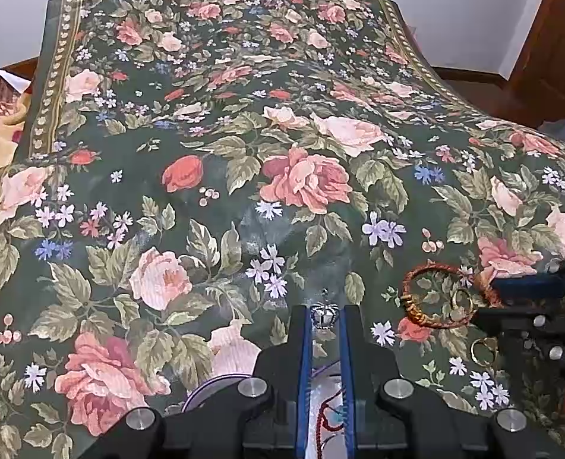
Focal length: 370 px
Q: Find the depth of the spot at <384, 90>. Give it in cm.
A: Roughly 57.4 cm from the viewpoint.
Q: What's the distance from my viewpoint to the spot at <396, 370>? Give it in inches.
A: That's 3.4 in.
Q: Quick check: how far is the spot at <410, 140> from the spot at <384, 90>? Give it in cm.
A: They're about 33.8 cm apart.
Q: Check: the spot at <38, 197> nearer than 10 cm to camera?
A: No.
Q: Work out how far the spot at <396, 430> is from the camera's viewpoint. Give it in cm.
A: The depth is 6.7 cm.
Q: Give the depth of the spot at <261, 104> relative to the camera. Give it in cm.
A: It's roughly 28.7 cm from the lens.
